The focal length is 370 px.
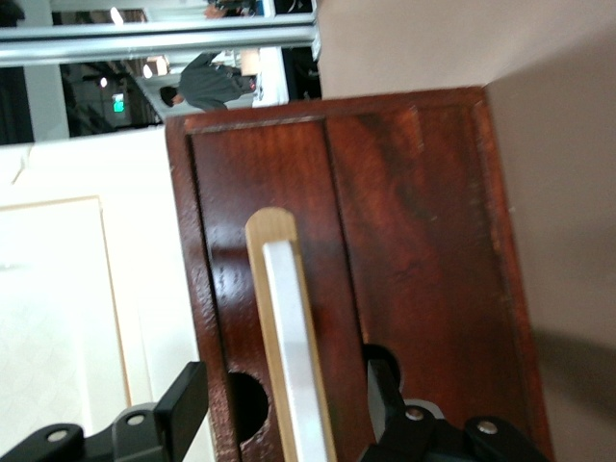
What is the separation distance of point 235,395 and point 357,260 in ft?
0.349

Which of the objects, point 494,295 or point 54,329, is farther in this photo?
point 494,295

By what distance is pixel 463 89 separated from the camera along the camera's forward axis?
0.805 ft

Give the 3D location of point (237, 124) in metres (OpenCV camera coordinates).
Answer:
(-0.044, -0.067, 0.222)

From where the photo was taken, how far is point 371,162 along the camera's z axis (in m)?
0.232

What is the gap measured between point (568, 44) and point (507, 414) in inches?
8.47

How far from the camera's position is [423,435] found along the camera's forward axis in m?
0.100

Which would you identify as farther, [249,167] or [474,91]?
[474,91]

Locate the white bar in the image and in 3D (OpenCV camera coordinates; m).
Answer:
(294, 355), at (-0.009, 0.060, 0.188)

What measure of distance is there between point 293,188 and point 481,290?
136 millimetres

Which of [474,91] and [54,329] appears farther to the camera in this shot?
[474,91]

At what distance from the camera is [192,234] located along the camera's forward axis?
21.5cm

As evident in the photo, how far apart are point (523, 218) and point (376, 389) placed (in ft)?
0.546

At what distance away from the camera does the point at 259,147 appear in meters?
0.224

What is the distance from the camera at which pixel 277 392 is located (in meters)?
0.214

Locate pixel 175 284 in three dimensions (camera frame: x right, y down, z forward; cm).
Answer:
(-7.8, 2.8, 21.4)

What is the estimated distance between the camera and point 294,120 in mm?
227

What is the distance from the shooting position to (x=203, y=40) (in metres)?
0.645
